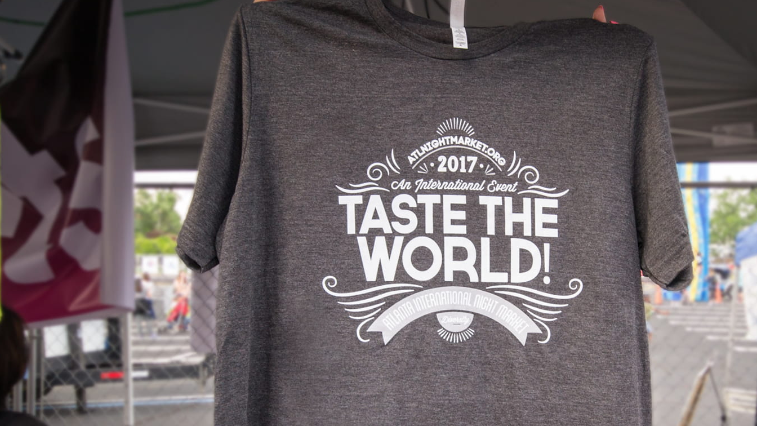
[INFO] distance the gray t-shirt at pixel (437, 338) to the shirt sleeve at pixel (218, 155): 310mm
